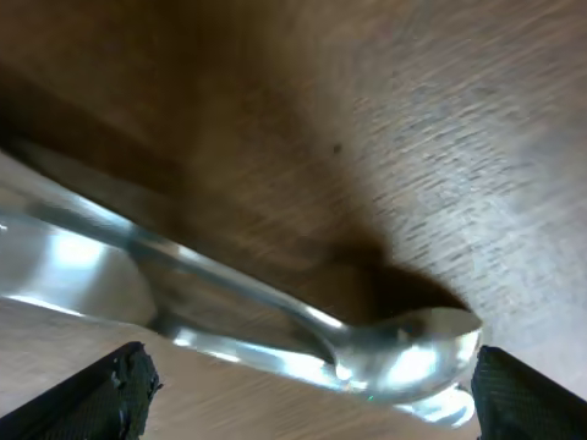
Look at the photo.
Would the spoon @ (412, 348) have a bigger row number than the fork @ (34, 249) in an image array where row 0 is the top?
yes

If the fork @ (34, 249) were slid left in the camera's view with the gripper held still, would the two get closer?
no

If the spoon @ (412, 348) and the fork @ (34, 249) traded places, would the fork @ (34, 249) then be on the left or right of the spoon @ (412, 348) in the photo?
right

